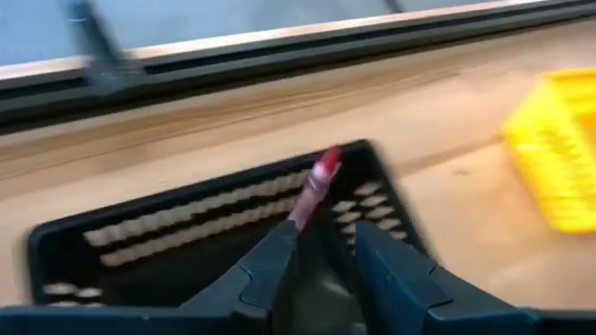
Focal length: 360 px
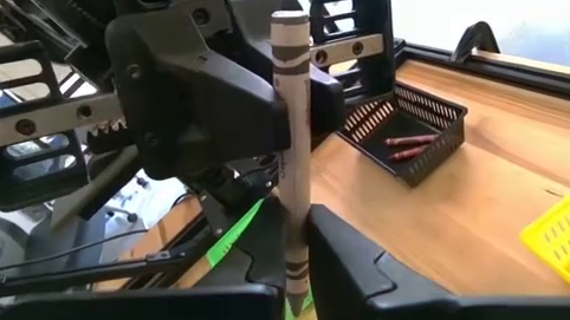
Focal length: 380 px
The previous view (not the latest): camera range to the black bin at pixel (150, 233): 6.3in.
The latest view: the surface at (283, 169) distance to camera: 3.8in.
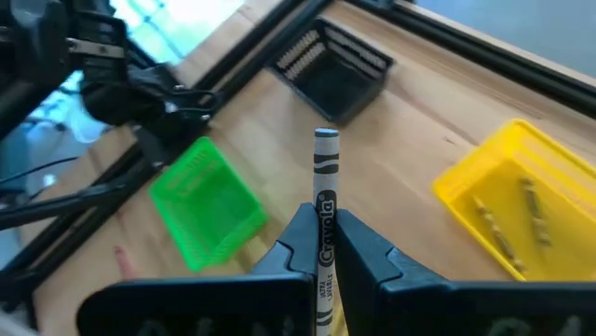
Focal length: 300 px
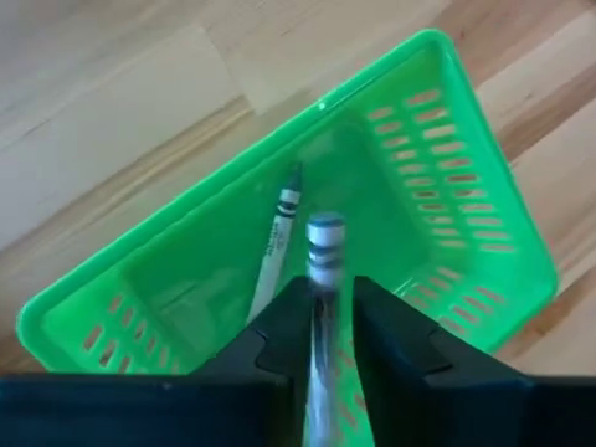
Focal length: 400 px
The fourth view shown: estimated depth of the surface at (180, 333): 6.7in.
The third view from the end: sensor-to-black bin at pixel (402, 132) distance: 21.4in.
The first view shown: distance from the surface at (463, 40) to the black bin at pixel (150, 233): 12.2in.
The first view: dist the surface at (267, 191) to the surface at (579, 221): 8.5in.
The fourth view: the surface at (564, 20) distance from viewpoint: 8.3in.
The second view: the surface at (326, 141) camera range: 24.8in.
